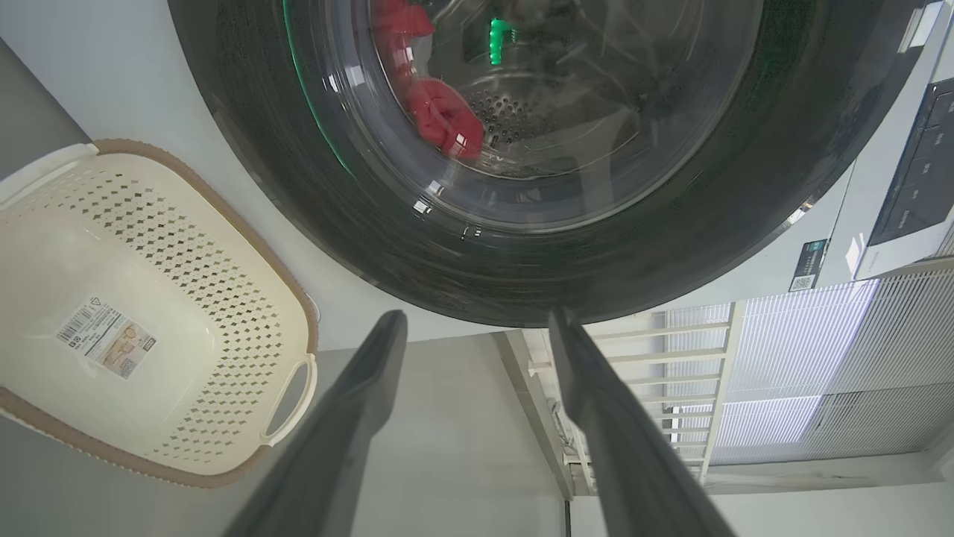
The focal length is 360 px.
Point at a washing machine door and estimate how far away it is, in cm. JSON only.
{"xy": [521, 275], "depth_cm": 35.5}
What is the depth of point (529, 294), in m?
0.362
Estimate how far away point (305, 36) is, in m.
0.261
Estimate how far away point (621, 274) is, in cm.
33.5
